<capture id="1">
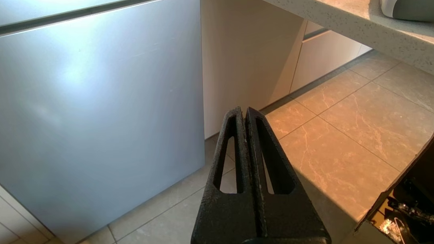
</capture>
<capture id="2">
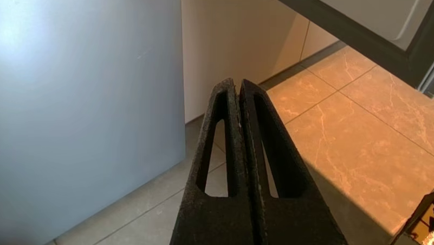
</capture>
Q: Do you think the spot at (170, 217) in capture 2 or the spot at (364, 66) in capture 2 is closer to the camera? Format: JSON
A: {"result": "spot at (170, 217) in capture 2"}
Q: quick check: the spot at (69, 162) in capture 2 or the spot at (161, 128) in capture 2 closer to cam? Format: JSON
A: {"result": "spot at (69, 162) in capture 2"}
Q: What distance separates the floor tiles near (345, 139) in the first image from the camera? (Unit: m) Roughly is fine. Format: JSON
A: {"result_m": 1.4}
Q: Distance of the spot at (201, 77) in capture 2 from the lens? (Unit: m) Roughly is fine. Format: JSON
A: {"result_m": 1.1}
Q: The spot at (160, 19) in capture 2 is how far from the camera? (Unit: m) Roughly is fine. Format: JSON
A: {"result_m": 0.8}
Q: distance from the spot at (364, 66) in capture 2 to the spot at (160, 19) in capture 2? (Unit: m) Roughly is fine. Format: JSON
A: {"result_m": 1.1}
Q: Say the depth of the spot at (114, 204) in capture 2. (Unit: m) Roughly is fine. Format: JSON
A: {"result_m": 1.1}
